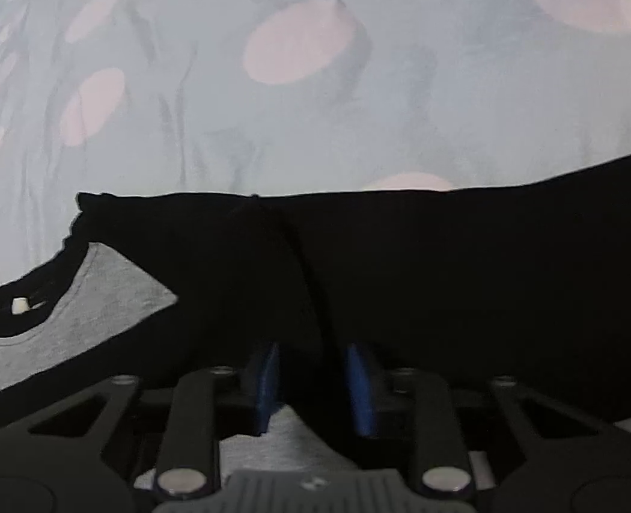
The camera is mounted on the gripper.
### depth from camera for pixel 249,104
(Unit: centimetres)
24 cm

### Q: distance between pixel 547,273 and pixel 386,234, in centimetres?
7 cm

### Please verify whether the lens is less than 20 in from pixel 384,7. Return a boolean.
True

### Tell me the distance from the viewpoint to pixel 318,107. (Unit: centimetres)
22 cm

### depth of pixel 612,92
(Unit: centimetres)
17 cm

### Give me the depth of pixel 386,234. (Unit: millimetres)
183 mm

